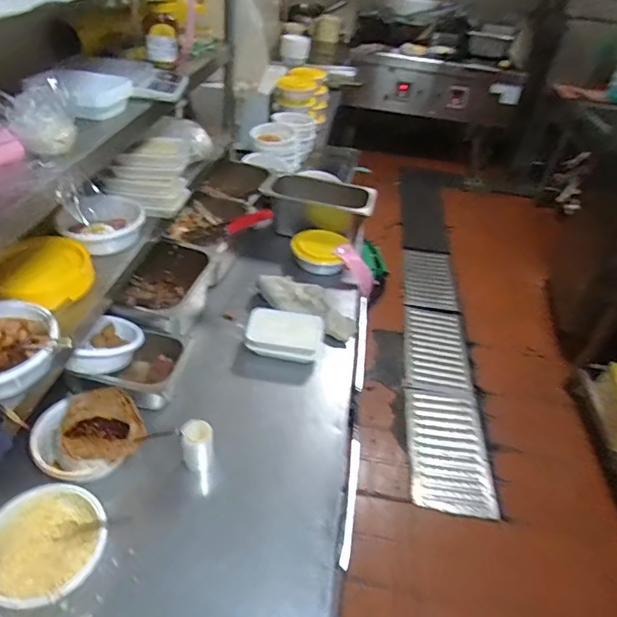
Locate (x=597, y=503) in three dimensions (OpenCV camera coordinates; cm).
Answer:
(101.4, 68.3, 177.7)

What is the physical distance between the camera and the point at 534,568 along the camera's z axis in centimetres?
167.4

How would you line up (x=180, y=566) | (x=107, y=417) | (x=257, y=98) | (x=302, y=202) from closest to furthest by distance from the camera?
(x=180, y=566)
(x=107, y=417)
(x=302, y=202)
(x=257, y=98)

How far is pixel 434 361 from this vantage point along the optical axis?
8.234 ft

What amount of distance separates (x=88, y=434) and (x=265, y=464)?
0.325 metres

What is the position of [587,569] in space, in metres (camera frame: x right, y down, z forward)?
(0.899, 0.843, 1.639)

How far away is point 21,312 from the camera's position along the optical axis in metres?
0.742

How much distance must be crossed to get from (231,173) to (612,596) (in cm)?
178.3

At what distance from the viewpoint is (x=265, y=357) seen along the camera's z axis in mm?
1101

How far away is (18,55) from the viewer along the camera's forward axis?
96.2 cm

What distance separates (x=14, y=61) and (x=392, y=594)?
1797 millimetres

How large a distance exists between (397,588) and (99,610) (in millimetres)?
1195

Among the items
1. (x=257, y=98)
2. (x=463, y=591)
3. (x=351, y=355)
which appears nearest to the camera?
(x=351, y=355)

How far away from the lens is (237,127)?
5.733 ft

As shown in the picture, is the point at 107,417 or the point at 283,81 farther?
the point at 283,81

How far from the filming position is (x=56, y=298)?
0.852 metres

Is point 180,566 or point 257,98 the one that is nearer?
point 180,566

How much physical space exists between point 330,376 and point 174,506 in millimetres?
437

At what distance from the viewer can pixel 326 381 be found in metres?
1.104

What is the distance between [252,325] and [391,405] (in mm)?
1239

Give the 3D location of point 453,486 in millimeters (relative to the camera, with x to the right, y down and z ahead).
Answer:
(559, 686, 1929)

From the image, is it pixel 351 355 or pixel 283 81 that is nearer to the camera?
pixel 351 355

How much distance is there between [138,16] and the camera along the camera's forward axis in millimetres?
1128
